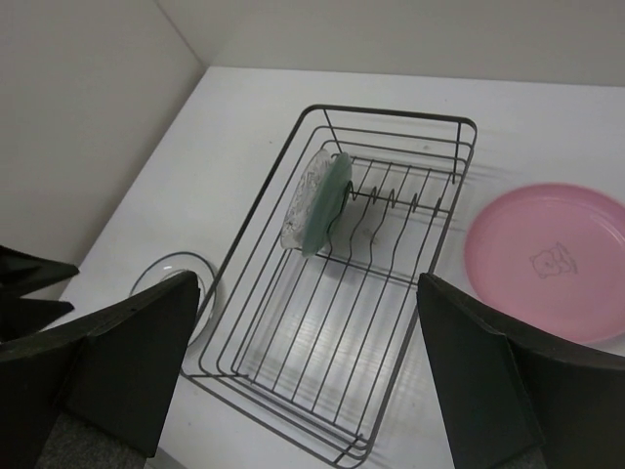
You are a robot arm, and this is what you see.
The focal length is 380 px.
Operator: which way to nudge the arm for the pink plate @ <545, 246>, left or right
Robot: right
Operator: In which direction and by how much should the end effector translate sideways to align with the dish rack @ <305, 347>, in centimeters? Just the number. Use signs: + is right.
Robot: -1.7
Operator: Tell me the along-axis distance from the gripper's tips to the dish rack @ <305, 347>. Give it in centimeters. Just the number.
Robot: 13.3
Operator: Along the gripper's pointing direction, would the pink plate @ <545, 246> lie beyond a 10 centimeters advance? Answer yes or no.
Robot: Yes
